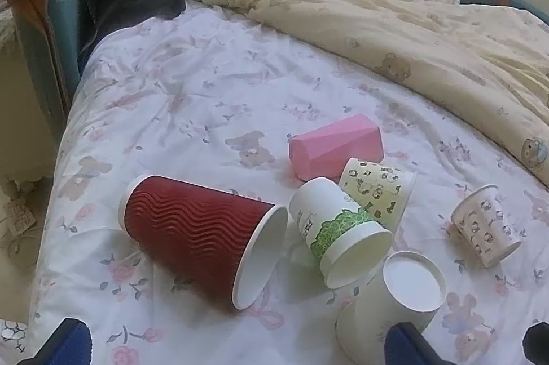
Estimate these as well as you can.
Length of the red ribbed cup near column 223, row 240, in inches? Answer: Approximately 5.5 in.
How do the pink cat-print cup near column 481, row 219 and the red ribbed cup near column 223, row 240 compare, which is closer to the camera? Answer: The red ribbed cup.
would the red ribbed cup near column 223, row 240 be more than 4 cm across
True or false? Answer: True.
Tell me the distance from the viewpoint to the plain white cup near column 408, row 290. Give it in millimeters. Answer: Approximately 211 mm.
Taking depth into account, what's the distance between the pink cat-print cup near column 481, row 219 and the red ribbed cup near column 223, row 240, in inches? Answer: Approximately 10.8 in.
